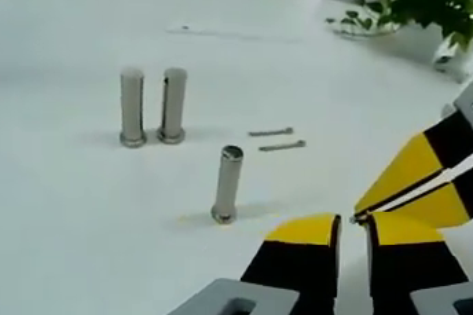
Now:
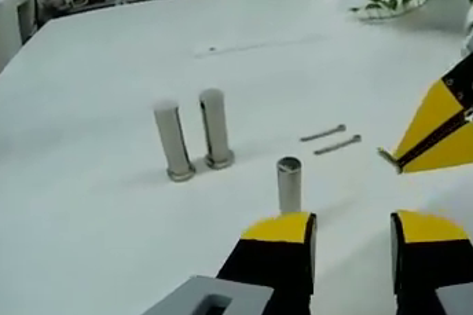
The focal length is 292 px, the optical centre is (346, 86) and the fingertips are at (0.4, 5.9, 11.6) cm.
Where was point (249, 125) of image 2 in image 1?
[205, 109]
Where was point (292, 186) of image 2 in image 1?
[231, 174]
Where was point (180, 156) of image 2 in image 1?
[136, 123]
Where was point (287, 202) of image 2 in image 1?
[224, 189]
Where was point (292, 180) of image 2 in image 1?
[232, 168]
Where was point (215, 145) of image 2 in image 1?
[169, 120]
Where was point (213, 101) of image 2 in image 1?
[177, 79]
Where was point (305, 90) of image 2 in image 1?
[265, 87]
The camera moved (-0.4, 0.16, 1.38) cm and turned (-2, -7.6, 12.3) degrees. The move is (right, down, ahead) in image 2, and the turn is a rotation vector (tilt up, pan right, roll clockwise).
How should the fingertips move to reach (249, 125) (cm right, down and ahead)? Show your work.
Same point in image 1: (205, 109)
Lens distortion: too large to triangulate
Estimated depth ≈ 28.6 cm
Right of the camera ≈ -10.0 cm
Down from the camera ≈ 4.1 cm
Offset = (right, down, depth) - fingertips = (-10.0, 4.1, 28.6) - (0.4, 5.9, 11.6) = (-10.4, -1.8, 17.0) cm
Would closing now pinch that exact spot? no
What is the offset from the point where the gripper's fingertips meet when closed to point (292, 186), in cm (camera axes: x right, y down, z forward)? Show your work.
Same point in image 1: (231, 174)
Lens distortion: too large to triangulate
Estimated depth ≈ 15.7 cm
Right of the camera ≈ -3.1 cm
Down from the camera ≈ 5.7 cm
Offset = (right, down, depth) - fingertips = (-3.1, 5.7, 15.7) - (0.4, 5.9, 11.6) = (-3.5, -0.2, 4.1) cm
Would closing now pinch that exact spot? no
